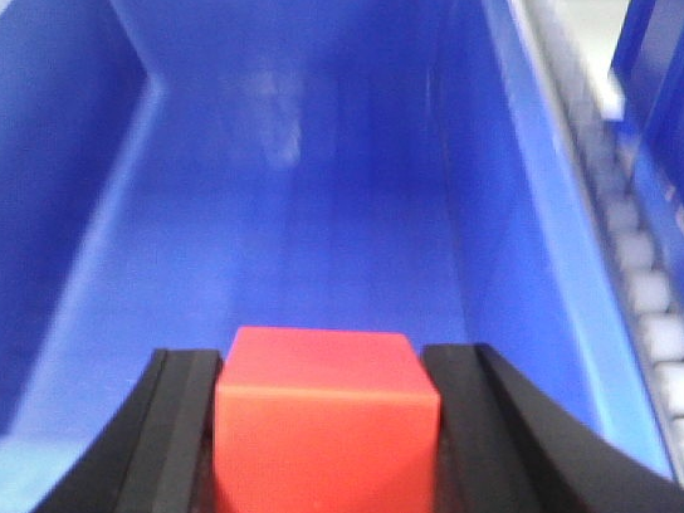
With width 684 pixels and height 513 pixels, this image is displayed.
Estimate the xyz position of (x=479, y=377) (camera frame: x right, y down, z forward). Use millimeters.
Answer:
(22, 19, 102)

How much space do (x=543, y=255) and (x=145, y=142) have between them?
407 millimetres

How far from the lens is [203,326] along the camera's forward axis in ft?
1.41

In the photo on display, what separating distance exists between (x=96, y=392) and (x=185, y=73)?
1.118 ft

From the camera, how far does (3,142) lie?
0.41 metres

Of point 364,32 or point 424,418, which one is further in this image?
point 364,32

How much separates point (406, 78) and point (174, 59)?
22.8 centimetres

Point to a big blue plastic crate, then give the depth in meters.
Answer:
[294,165], 0.532 meters

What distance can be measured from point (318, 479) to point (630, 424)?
5.99 inches

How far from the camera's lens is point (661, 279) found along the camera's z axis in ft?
1.52

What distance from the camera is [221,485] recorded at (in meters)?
0.10

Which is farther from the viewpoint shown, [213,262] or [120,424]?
[213,262]

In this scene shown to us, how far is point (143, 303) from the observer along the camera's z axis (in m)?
0.44

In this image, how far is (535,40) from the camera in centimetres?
66.2

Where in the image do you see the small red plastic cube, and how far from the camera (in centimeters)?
[326,429], 9.3 centimeters

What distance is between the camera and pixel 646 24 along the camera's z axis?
535 millimetres

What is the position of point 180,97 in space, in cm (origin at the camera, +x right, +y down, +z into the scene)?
(-15.8, -15.6, 59.8)

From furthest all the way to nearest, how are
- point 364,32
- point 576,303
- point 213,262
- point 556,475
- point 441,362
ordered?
point 364,32, point 213,262, point 576,303, point 441,362, point 556,475

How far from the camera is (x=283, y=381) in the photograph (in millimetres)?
93
